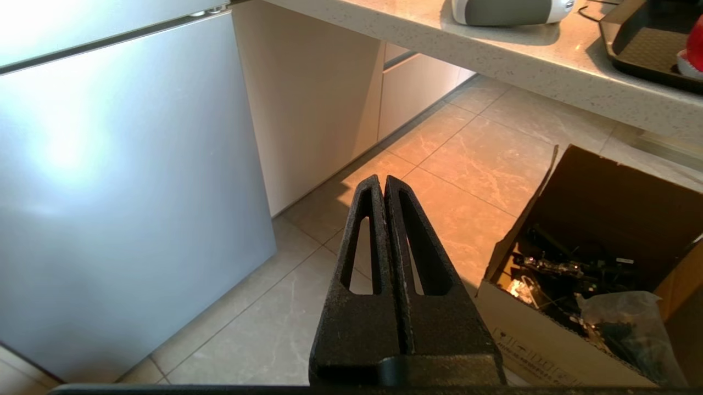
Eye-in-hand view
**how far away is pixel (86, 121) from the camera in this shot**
576 millimetres

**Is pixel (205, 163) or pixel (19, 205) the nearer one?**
pixel (19, 205)

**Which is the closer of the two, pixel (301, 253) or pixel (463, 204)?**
pixel (301, 253)

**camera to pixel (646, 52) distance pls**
430 millimetres

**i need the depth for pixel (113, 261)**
732 millimetres

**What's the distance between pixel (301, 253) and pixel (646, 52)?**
1024 millimetres

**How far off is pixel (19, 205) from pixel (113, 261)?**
213 millimetres

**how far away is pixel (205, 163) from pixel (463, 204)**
988 millimetres

